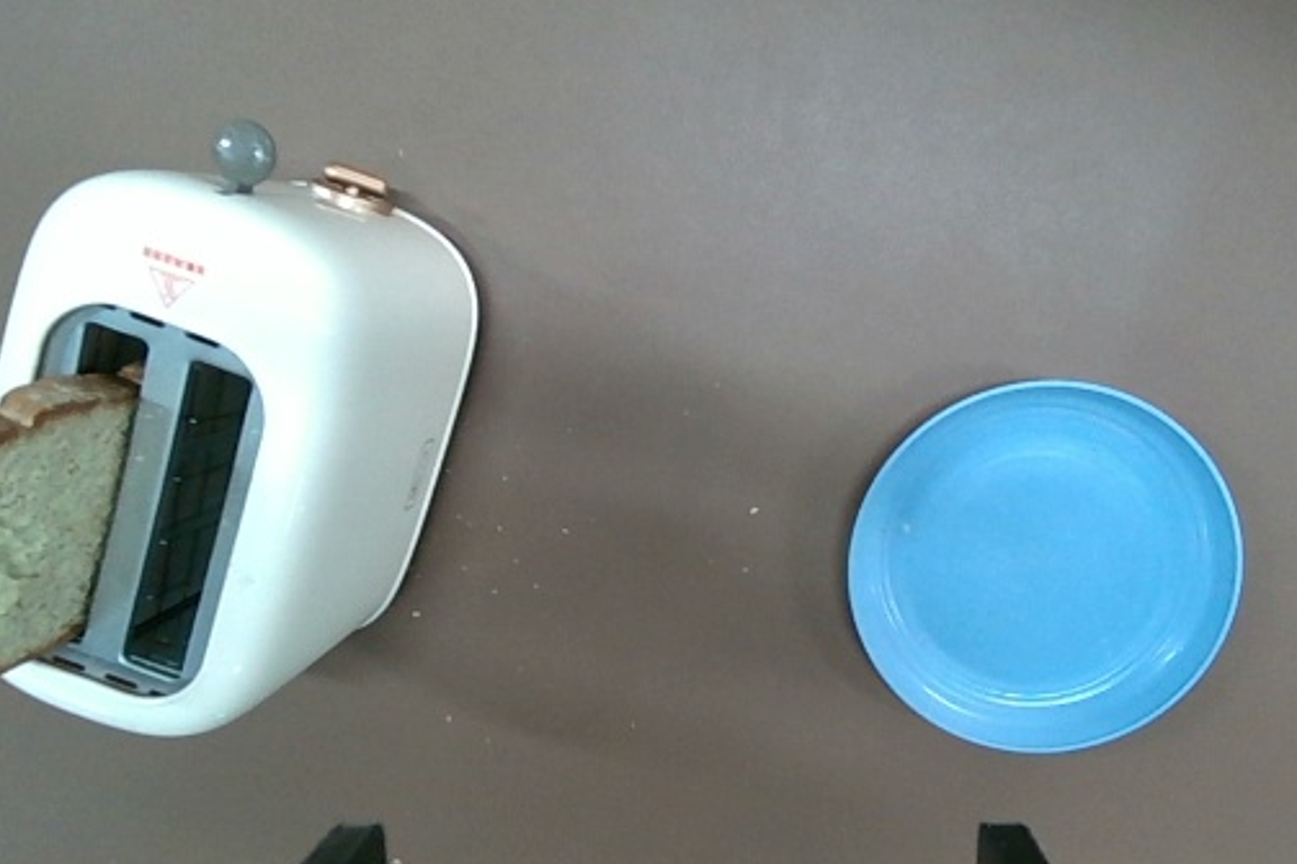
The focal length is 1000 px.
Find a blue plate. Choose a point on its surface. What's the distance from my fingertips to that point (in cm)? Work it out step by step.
Where the fingertips would meet: pixel (685, 845), depth ≈ 16.4 cm
Blue plate: pixel (1045, 553), depth ≈ 52.9 cm
Forward = object depth − fingertip depth = 52.9 − 16.4 = 36.5 cm
Right of the fingertips ≈ 16.8 cm
Down from the fingertips ≈ -1.7 cm
Straight-line distance = √(forward² + right² + down²) = √(36.5² + 16.8² + (-1.7)²) = 40.2 cm
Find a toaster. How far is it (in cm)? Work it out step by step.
Pixel: (295, 315)
Opposite edges: (231, 174), (245, 710)
Size in the image = √((245 − 231)² + (710 − 174)²) = 536 px
Real size ≈ 21.4 cm
Distance from the camera = focal length × real size ÷ size in the image = 1000 × 21.4 ÷ 536 = 39.9 cm
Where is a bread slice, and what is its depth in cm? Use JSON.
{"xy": [21, 475], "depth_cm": 33.8}
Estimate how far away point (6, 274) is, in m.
0.535
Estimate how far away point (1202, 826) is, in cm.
56.2
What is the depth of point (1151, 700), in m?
0.530
